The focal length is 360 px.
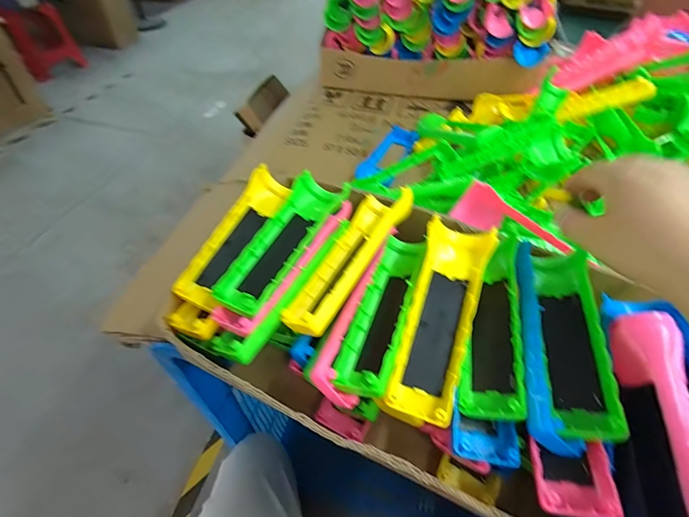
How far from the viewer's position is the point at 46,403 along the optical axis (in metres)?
1.221

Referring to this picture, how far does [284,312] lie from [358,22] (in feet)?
2.015

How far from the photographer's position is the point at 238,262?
11.75 inches

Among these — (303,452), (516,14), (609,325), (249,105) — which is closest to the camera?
(609,325)

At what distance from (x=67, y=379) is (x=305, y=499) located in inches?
37.28

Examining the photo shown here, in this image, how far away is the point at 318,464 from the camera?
92.1cm

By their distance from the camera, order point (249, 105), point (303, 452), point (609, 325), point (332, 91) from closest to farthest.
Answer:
point (609, 325)
point (332, 91)
point (303, 452)
point (249, 105)

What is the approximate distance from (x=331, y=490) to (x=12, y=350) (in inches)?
47.52

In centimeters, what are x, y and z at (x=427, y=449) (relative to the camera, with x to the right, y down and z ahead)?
(6.9, 15.7, 29.6)

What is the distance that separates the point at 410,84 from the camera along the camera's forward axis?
70.3 centimetres

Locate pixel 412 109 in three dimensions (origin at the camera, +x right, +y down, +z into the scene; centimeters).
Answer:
(12.9, -28.3, 68.0)

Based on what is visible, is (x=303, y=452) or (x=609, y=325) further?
(x=303, y=452)

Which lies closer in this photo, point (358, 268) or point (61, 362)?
point (358, 268)

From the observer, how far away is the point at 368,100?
696 mm

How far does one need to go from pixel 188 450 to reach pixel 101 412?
15.17 inches

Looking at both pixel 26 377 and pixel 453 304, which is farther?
pixel 26 377

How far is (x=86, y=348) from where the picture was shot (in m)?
1.269

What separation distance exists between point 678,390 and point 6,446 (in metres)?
1.704

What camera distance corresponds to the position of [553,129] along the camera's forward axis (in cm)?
44.5

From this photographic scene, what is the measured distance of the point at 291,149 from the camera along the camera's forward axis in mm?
594

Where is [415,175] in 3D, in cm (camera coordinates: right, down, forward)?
(10.6, -12.6, 54.1)

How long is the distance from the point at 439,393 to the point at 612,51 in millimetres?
633

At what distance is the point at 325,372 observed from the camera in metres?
0.236
